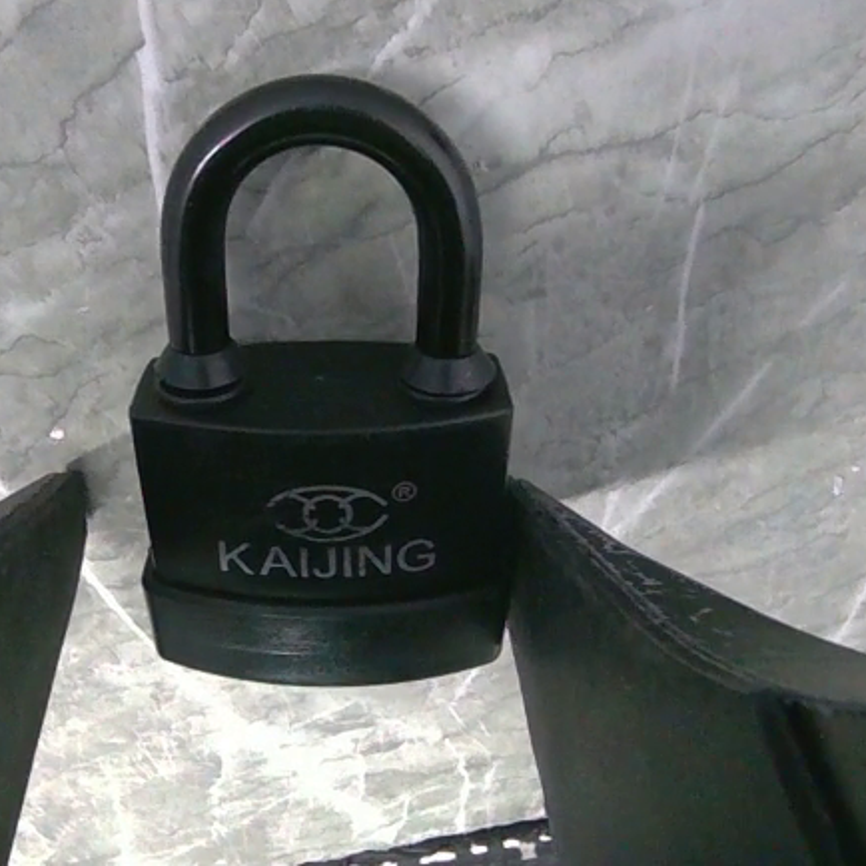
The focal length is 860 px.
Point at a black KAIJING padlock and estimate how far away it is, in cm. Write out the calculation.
Position in the image: (322, 447)
Edge pixels: (321, 76), (321, 683)
Span in pixels = 683 - 76 = 607 px
Physical span ~ 8.7 cm
Distance = focal length * physical span / span in pixels = 860 * 8.7 / 607 = 12.3 cm
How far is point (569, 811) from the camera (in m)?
0.105
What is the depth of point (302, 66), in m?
0.110
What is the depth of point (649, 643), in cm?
8.0
